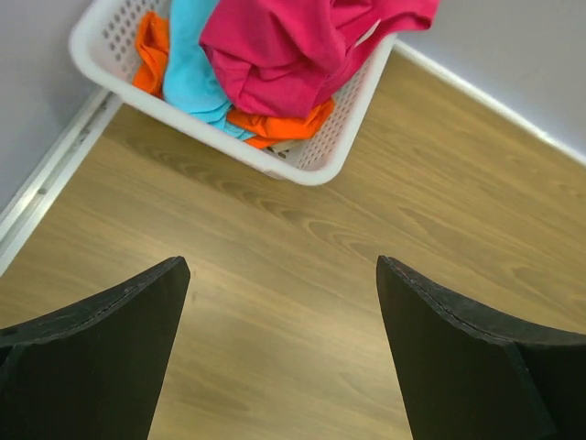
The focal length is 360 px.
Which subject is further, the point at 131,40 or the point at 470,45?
the point at 470,45

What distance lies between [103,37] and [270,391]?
1.246 ft

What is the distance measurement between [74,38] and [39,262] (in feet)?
0.686

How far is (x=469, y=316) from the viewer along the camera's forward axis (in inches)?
3.29

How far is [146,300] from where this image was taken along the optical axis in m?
0.111

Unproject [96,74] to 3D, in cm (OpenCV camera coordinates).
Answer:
(-16.7, -12.6, 29.7)

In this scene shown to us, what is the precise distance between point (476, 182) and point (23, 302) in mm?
566

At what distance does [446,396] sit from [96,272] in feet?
1.183

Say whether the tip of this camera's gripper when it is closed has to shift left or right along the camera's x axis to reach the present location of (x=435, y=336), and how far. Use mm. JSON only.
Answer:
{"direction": "right", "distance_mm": 42}

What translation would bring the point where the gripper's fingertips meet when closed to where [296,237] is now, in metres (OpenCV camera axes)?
(0.007, -0.001, 0.273)

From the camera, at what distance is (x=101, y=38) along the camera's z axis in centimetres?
31.9

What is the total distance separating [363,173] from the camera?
46.8 centimetres

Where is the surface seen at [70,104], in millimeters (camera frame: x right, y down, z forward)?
(-251, -135, 394)

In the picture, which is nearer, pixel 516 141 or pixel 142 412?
pixel 142 412

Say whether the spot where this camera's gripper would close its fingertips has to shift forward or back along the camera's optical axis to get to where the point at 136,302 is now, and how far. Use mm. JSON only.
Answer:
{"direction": "back", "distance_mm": 45}

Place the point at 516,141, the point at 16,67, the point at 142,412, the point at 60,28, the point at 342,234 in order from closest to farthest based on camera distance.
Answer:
the point at 142,412 < the point at 16,67 < the point at 60,28 < the point at 342,234 < the point at 516,141

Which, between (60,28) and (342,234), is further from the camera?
(342,234)

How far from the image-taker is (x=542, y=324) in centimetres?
49.0

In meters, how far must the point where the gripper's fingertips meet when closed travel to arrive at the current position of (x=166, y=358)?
0.056

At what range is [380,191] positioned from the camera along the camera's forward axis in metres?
0.468

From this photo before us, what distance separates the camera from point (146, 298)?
11.1cm

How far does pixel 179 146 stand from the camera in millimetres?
410

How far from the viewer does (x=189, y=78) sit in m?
0.378

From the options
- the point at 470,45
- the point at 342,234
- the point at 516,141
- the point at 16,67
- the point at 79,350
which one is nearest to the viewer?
the point at 79,350

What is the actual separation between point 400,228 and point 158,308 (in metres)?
0.388

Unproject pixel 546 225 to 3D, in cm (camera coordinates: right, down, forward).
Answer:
(37.7, 0.0, 53.4)

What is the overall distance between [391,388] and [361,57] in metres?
0.375
